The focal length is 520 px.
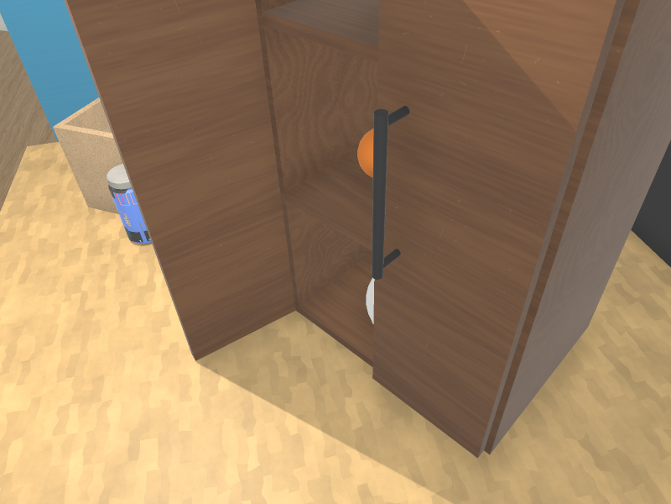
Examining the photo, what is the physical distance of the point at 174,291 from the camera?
625 mm

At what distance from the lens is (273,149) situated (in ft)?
1.941

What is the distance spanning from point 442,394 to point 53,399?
1.643 feet

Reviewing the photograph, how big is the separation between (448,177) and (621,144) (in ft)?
0.420

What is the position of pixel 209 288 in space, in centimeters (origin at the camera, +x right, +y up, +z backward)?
(-15.9, -4.6, -65.4)

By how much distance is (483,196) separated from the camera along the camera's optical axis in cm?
39.6

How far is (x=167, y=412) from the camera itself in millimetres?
659

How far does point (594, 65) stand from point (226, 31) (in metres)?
0.332

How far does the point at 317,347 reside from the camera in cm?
72.7

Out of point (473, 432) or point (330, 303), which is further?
point (330, 303)

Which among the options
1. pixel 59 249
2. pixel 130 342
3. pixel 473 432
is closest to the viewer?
pixel 473 432

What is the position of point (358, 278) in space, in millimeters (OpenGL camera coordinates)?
(36, -41, -808)

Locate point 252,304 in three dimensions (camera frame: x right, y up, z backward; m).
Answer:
(-0.115, -0.072, -0.715)

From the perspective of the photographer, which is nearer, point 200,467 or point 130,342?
point 200,467

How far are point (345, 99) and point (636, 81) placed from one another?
1.167ft

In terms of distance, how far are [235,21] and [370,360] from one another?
440 millimetres

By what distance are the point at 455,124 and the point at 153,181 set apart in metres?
0.313

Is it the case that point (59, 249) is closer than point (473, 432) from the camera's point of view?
No

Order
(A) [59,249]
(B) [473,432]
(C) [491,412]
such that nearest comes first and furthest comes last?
1. (C) [491,412]
2. (B) [473,432]
3. (A) [59,249]

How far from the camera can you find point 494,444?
0.594 m

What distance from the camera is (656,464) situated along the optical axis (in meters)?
0.587

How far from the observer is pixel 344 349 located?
0.723 metres

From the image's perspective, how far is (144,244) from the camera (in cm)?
90.8
